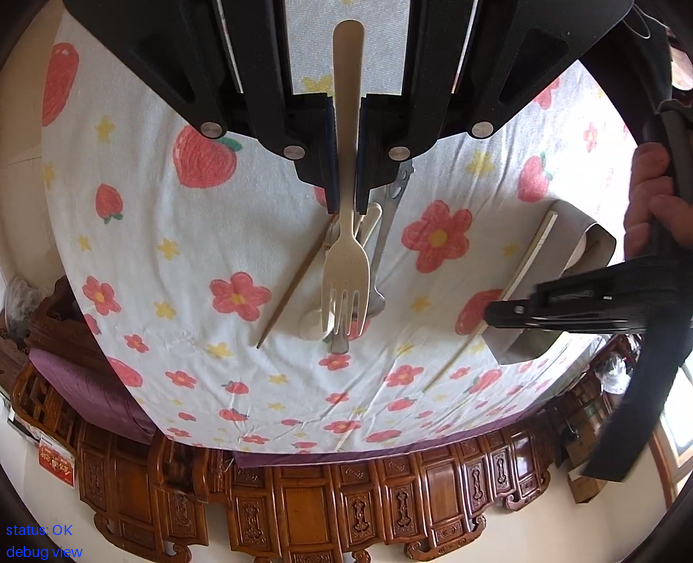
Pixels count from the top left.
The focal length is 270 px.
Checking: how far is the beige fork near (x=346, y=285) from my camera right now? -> 152 millimeters
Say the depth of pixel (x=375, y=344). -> 288 millimeters
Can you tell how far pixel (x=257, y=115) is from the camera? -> 61 millimeters
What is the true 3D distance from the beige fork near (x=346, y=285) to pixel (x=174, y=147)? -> 149 millimeters
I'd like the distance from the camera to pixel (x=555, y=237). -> 208 millimeters
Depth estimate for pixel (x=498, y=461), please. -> 1123 millimeters
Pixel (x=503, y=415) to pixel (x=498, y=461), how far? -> 953 millimeters
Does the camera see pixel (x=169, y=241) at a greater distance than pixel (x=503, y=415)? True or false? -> false
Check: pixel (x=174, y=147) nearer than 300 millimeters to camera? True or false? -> true
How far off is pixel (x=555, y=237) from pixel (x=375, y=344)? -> 226 millimeters
